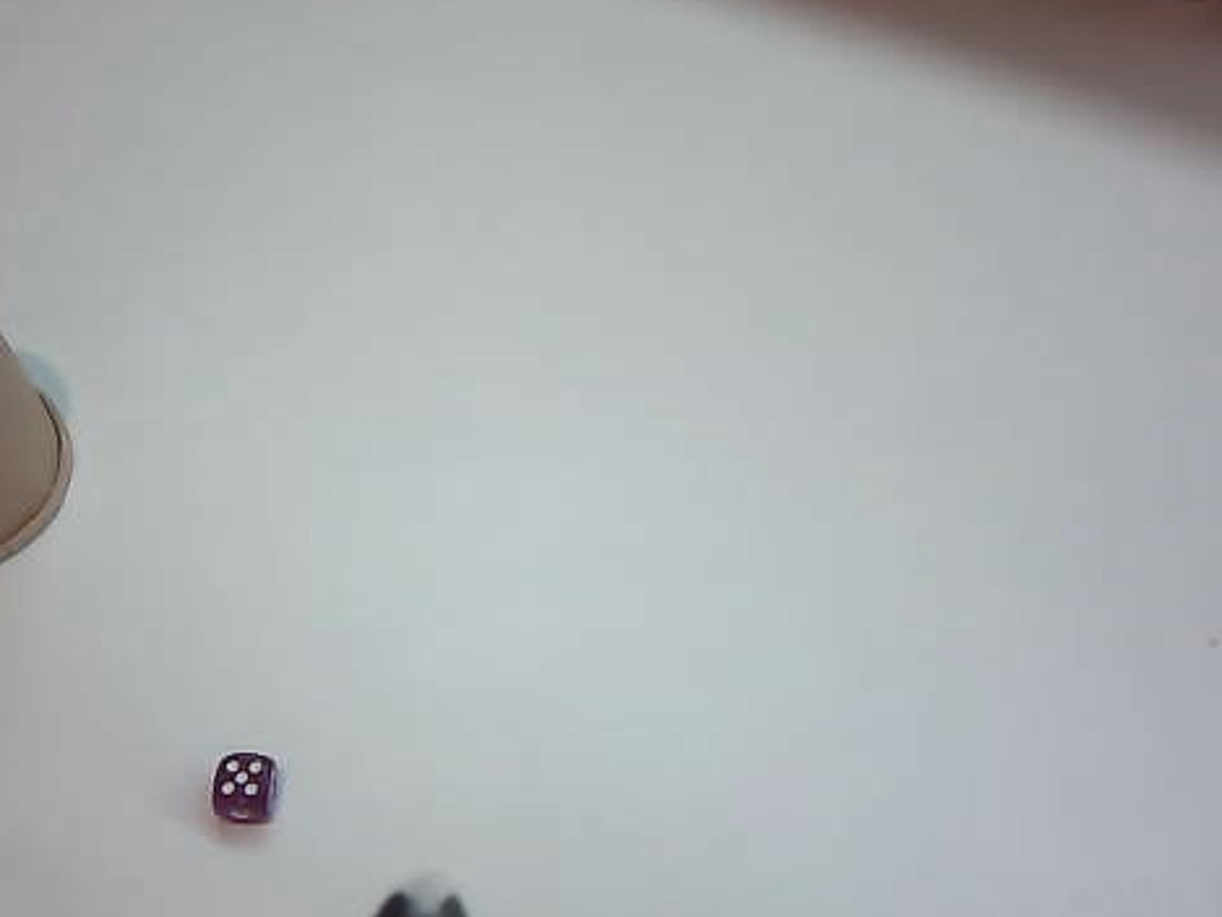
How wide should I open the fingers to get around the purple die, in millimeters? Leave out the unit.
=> 14
